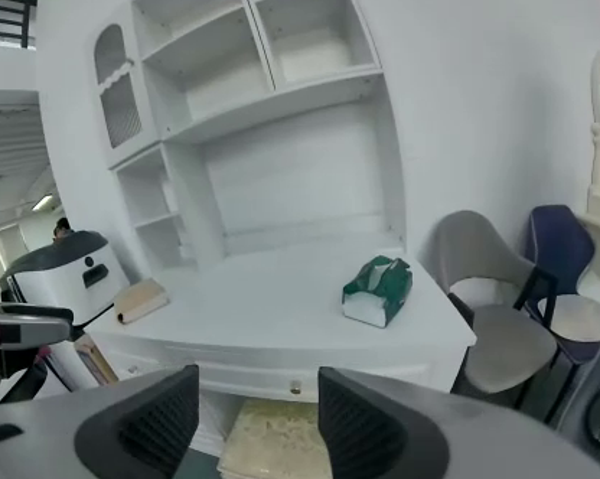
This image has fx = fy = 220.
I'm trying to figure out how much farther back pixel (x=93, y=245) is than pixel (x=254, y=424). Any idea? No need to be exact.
With pixel (x=254, y=424) set to zero depth, pixel (x=93, y=245) sits at 14 in.

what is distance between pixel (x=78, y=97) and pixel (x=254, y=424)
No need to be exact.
The real-world distance between pixel (x=78, y=97) and pixel (x=254, y=424) is approximately 73 in.

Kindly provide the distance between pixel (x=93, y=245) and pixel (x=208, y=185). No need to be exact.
The segment joining pixel (x=93, y=245) and pixel (x=208, y=185) has a length of 28 in.

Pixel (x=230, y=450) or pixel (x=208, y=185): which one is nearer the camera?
Depth-wise, of pixel (x=230, y=450) and pixel (x=208, y=185), the nearer is pixel (x=230, y=450).

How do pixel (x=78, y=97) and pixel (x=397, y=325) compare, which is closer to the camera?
The nearer to the camera, of pixel (x=78, y=97) and pixel (x=397, y=325), is pixel (x=397, y=325).

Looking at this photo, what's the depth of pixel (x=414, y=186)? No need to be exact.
The range from the camera to pixel (x=414, y=186) is 32 in.

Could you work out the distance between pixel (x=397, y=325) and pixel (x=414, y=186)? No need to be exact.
In the real scene, pixel (x=397, y=325) and pixel (x=414, y=186) are separated by 24 in, point to point.

